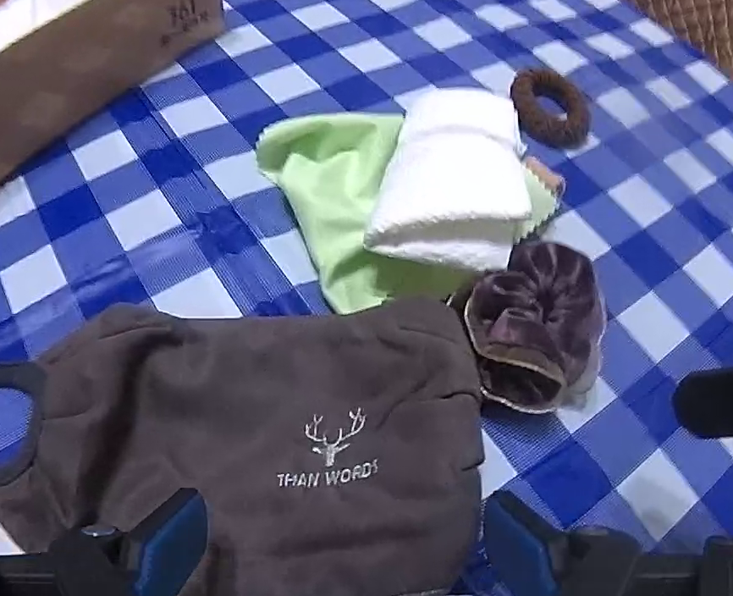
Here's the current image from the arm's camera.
I'd like the distance from the camera to the point at x=600, y=166.
roughly 317 millimeters
how far away is the point at x=674, y=282 from the camera in this shot
roughly 275 millimeters
Can you tell how far the point at x=118, y=148 is from the camera?
roughly 294 millimeters
